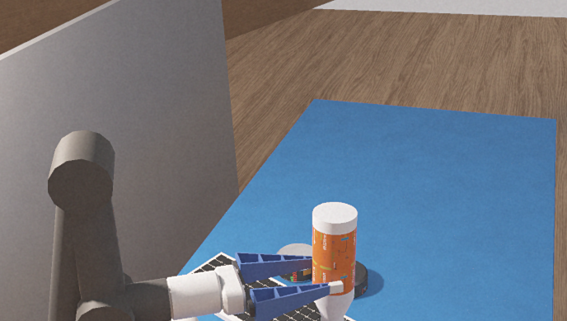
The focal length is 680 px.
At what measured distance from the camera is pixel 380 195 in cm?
152.2

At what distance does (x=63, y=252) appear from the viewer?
2.356 feet

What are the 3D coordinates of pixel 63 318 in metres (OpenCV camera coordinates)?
(-0.247, 0.177, 0.753)

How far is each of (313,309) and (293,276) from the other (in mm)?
98

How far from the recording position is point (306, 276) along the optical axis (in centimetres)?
125.0

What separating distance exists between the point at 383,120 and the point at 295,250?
69.5cm

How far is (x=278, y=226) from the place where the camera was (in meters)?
1.43

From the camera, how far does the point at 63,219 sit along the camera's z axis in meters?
0.70

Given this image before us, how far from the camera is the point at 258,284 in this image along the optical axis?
123.2 centimetres

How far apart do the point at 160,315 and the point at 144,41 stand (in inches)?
39.39

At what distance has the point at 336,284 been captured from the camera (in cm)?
79.1

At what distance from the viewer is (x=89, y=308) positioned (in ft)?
2.35

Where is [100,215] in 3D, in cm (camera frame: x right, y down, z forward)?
(-19.0, 5.7, 70.1)

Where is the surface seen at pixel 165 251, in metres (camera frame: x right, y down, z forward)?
(-0.322, 0.247, 1.839)

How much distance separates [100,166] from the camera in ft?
2.19
